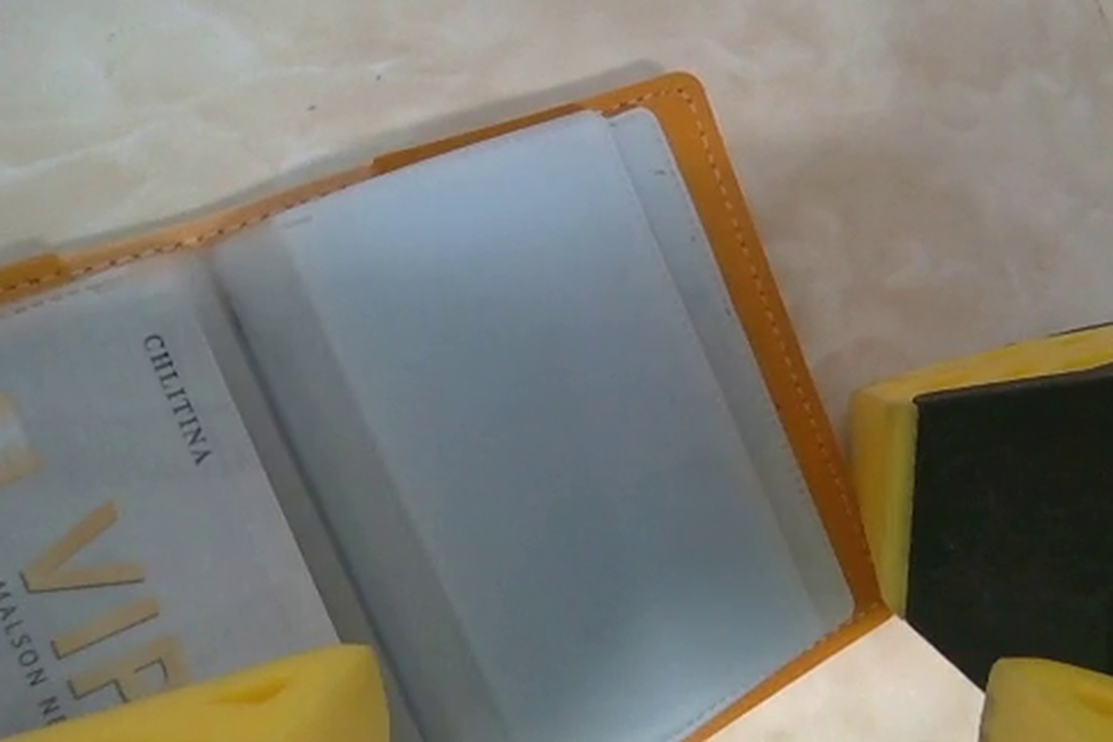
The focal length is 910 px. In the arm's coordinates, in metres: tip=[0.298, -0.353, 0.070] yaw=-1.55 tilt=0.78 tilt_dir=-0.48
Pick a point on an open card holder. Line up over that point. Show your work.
Open card holder: pixel (531, 498)
Where the gripper would land: (557, 656)
Offset right in the image ≈ -0.006 m
Offset up in the image ≈ 0.022 m
Image right, in the arm's axes = (cos(yaw), sin(yaw)) = (cos(-1.55), sin(-1.55)) = (0.021, -1.000)
Image up, in the arm's axes = (-sin(yaw), cos(yaw)) = (1.000, 0.021)
Move = offset right × image right + offset up × image up = -0.006 × (0.021, -1.000) + 0.022 × (1.000, 0.021) = (0.022, 0.006) m
Goal = tip + move = (0.298, -0.353) + (0.022, 0.006) = (0.320, -0.347) m
Distance to move = √(0.022² + 0.006²) = 0.023 m
Lined up to begin with (within 0.02 m)? 0.023 ≥ 0.02, so no
